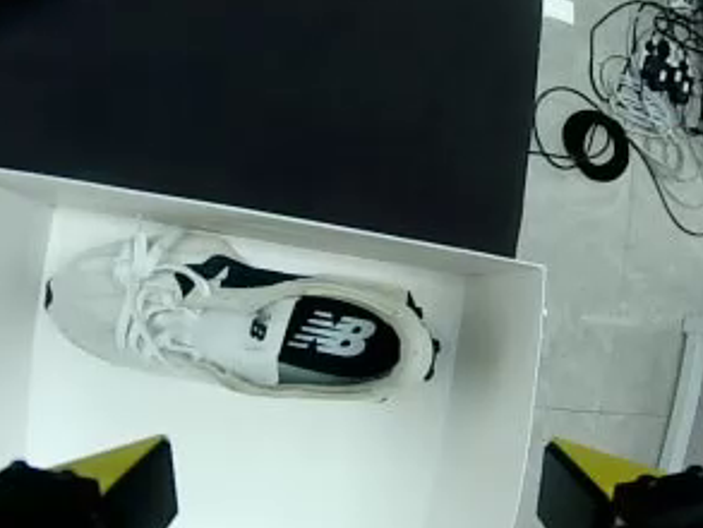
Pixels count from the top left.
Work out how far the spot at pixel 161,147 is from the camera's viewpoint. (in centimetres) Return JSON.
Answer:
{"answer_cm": 40.2}
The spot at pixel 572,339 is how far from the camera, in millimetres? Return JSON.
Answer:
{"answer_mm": 1191}
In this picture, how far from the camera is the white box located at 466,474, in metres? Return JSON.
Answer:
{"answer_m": 0.336}
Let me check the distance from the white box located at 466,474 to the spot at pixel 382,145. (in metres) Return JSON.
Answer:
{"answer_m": 0.267}
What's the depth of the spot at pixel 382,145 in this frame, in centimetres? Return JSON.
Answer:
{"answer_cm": 41.2}
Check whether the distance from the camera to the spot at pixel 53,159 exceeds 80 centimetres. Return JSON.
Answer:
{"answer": false}
